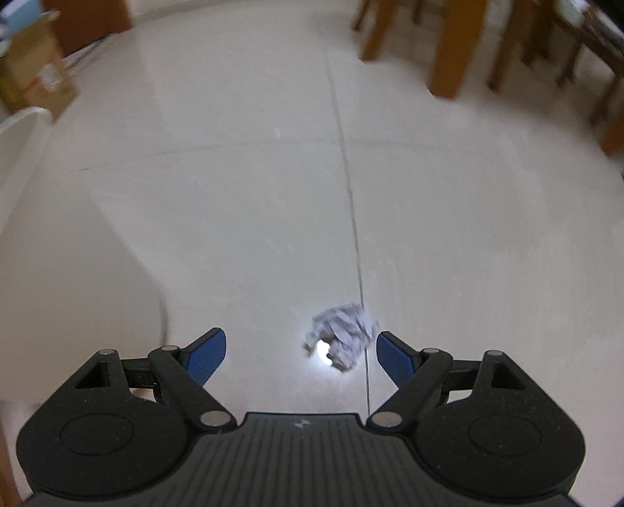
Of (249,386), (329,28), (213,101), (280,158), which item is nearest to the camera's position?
(249,386)

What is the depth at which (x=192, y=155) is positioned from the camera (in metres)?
0.443

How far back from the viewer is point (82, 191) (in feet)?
1.366

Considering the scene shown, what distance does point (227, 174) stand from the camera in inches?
16.53

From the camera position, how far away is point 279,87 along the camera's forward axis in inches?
21.40

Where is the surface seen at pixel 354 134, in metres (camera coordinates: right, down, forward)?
(0.079, -0.229, 0.468)

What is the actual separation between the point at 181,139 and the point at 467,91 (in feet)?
2.348

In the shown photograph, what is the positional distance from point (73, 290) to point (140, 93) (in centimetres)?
57.2

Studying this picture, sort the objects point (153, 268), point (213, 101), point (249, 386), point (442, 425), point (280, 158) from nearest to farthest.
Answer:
point (442, 425), point (249, 386), point (153, 268), point (280, 158), point (213, 101)

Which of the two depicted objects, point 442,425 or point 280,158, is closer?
point 442,425

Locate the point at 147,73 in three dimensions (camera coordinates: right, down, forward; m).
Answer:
(-0.512, -0.596, 0.634)

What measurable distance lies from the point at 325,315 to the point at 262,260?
0.342 feet

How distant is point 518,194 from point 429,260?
0.273 metres

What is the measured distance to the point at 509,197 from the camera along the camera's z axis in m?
0.414

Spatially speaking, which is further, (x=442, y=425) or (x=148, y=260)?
(x=148, y=260)

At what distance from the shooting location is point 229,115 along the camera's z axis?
49.6cm

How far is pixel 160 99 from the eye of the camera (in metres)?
0.544

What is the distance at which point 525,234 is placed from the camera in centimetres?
38.0

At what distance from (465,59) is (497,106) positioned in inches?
7.58

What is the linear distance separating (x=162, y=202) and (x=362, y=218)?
30.5cm

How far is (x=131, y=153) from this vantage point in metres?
0.456

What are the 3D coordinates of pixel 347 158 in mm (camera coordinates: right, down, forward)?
(60, -170, 439)

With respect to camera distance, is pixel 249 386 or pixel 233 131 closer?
pixel 249 386
